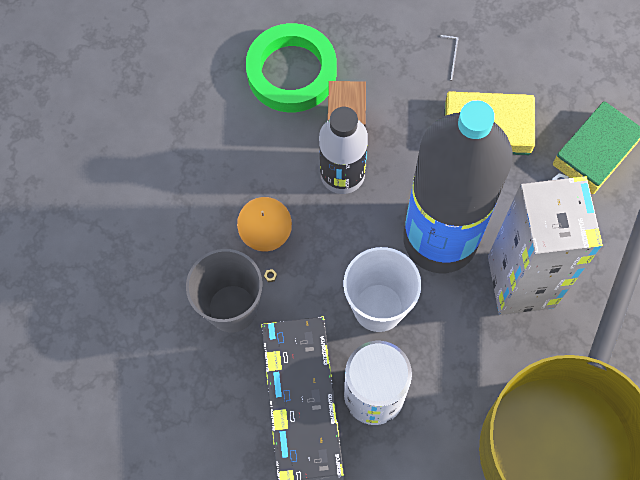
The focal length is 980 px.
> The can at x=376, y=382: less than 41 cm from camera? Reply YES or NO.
NO
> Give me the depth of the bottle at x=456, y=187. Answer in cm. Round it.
The bottle at x=456, y=187 has a depth from the camera of 91 cm.
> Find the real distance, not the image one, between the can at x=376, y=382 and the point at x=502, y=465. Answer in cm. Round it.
The segment joining the can at x=376, y=382 and the point at x=502, y=465 has a length of 19 cm.
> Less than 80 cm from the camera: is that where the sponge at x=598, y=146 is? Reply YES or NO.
NO
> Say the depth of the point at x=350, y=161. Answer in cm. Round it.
From the viewpoint of this photo, the point at x=350, y=161 is 109 cm away.
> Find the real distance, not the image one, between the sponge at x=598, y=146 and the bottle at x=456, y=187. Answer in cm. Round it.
The sponge at x=598, y=146 and the bottle at x=456, y=187 are 32 cm apart.
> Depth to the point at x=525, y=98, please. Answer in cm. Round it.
The camera sees the point at x=525, y=98 at a depth of 118 cm.
